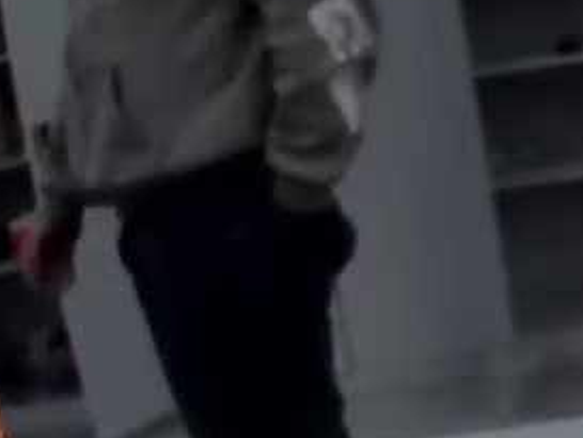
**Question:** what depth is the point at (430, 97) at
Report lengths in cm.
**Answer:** Roughly 357.7 centimeters from the viewpoint.

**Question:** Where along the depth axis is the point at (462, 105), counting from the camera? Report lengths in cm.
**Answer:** Looks like 355.2 centimeters.

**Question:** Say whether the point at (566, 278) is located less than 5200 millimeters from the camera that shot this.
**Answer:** Yes

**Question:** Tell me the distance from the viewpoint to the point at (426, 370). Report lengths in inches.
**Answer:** The camera is 147.7 inches from the point at (426, 370).

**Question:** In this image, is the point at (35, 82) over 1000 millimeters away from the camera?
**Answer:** Yes

